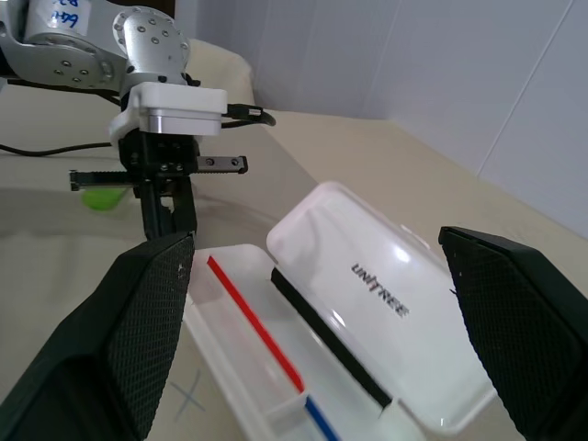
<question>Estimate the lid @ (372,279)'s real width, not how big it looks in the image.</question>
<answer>82 millimeters.</answer>
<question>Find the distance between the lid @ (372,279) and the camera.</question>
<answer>255 millimeters.</answer>
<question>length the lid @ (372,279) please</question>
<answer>188 millimeters.</answer>
